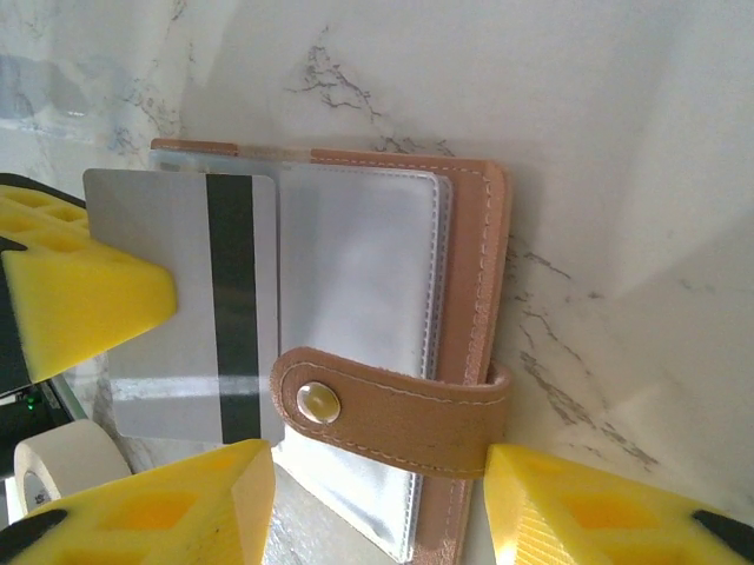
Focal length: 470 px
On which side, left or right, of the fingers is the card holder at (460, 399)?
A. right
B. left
A
